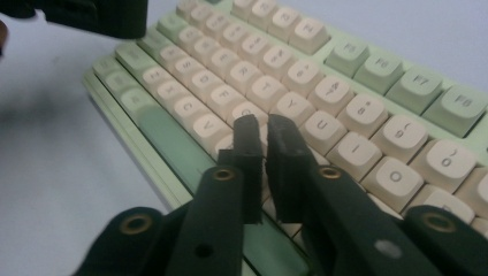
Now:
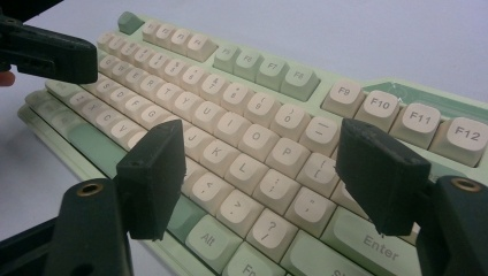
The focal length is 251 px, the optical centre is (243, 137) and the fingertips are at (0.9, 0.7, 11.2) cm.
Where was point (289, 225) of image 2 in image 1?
out of view
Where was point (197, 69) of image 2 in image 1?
[308, 65]
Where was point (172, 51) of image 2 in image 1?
[268, 33]
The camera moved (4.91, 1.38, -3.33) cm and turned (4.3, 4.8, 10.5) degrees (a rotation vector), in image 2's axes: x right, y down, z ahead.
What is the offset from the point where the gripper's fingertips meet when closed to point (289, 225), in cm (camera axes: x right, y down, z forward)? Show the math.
Same point in image 1: out of view, so can't triangulate
Depth by eye ~ 11.1 cm
Right of the camera = (x - centre x) * depth / focal length = (289 - 243) * 11.1 / 251 = 2.0 cm
Down from the camera = (y - centre y) * depth / focal length = (225 - 137) * 11.1 / 251 = 3.9 cm
Offset = (right, down, depth) - fingertips = (2.0, 3.9, 11.1) - (0.9, 0.7, 11.2) = (1.1, 3.2, -0.1) cm
Between the fingers? no
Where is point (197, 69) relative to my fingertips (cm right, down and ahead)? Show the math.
Same point in image 1: (308, 65)
Lens distortion: small
Without the rotation = (308, 65) rotated by (-4.3, -4.8, -10.5) degrees = (273, 78)
Parallax in x = 273 - 197 = 76 px
Pixels from centre = 273 - 243 = 30 px
Depth = (focal length * move right - pixels from centre * move ahead) / parallax = (251 * 4.91 - 30 * (-3.33)) / 76 = (1232.41 - (-99.9)) / 76 = 1332.31 / 76 = 17.5 cm
Right of the camera = (x - centre x) * depth / focal length = (197 - 243) * 17.5 / 251 = -3.2 cm
Down from the camera = (y - centre y) * depth / focal length = (69 - 137) * 17.5 / 251 = -4.7 cm
Offset = (right, down, depth) - fingertips = (-3.2, -4.7, 17.5) - (0.9, 0.7, 11.2) = (-4.1, -5.4, 6.3) cm
Between the fingers? no
